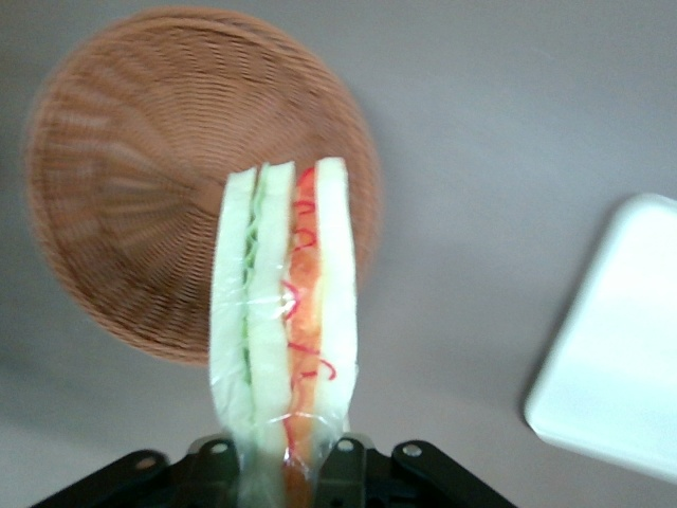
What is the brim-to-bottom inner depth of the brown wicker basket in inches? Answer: 1.8 inches
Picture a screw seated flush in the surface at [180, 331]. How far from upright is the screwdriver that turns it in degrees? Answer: 54°
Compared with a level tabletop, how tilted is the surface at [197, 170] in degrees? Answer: 0°
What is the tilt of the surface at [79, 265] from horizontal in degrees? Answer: 56°
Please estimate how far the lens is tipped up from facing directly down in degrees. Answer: 12°
